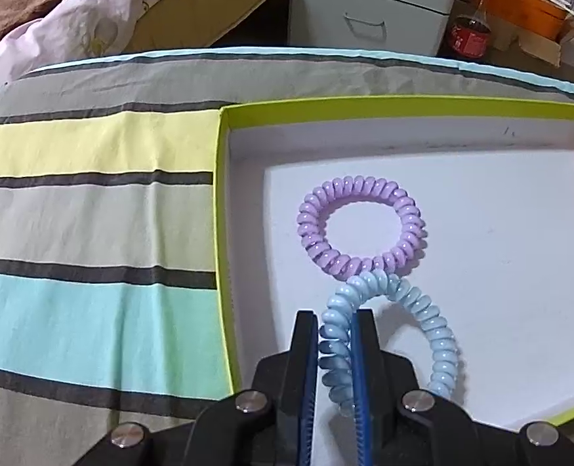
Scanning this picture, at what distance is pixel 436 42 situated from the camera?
83.2 cm

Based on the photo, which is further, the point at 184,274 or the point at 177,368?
the point at 184,274

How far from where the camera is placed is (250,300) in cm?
15.5

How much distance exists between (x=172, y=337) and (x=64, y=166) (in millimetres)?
117

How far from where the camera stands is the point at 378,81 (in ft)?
0.770

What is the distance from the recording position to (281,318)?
0.152 m

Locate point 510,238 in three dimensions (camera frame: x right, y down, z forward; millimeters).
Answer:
(107, 4, 174)

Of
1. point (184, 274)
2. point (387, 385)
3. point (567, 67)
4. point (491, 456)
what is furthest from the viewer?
point (567, 67)

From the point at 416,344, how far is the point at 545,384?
0.062m

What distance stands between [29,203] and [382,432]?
196 mm

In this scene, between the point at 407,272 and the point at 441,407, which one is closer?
the point at 441,407

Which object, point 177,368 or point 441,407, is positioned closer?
point 441,407

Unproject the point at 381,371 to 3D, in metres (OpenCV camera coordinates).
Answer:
(0.022, 0.033, 0.089)

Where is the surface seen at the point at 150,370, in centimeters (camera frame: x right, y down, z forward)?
(-5.2, 5.2, 14.1)

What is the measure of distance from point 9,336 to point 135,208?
86mm

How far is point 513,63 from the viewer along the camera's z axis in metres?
0.941

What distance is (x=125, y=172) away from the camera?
0.627ft

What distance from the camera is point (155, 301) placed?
6.13 inches

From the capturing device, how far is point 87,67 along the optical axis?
24.3cm

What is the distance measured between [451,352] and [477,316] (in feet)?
0.091

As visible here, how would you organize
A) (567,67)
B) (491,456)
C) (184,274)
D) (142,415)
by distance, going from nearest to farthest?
(491,456) → (142,415) → (184,274) → (567,67)

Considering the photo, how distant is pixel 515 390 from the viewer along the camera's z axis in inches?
5.30

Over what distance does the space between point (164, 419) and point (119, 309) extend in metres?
0.049
